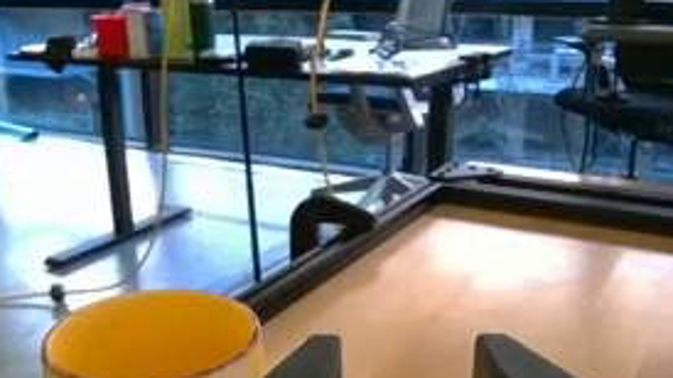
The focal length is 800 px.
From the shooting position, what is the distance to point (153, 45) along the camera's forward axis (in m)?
2.469

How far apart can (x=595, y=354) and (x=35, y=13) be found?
4.198 metres

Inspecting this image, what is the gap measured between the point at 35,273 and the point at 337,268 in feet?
7.831

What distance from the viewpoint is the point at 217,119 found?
12.263 feet

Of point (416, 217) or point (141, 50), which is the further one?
point (141, 50)

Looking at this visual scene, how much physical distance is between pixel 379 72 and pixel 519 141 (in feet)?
4.190

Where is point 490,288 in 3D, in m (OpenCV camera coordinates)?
(0.116, 0.076, 0.607)

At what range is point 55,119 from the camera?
169.60 inches

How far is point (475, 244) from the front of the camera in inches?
27.71

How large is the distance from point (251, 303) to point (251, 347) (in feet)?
0.824

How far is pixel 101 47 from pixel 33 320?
88.1 centimetres

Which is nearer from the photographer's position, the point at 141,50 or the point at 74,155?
the point at 141,50

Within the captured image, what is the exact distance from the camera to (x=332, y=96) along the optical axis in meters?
2.542

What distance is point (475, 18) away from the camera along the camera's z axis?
3.269m

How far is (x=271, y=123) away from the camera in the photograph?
3513 mm

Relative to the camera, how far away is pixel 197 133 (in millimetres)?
3804

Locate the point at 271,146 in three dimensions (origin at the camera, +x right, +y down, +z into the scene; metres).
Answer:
(-0.292, -0.188, 3.550)

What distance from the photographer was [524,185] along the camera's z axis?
32.51 inches

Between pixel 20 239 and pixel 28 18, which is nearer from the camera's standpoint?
pixel 20 239

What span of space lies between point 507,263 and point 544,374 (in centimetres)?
58.1

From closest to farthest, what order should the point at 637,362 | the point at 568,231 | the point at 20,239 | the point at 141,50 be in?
the point at 637,362 < the point at 568,231 < the point at 141,50 < the point at 20,239

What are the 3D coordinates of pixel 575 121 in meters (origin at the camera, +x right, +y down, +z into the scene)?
(0.922, -0.258, 3.112)

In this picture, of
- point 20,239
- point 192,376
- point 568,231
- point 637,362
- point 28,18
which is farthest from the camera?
point 28,18
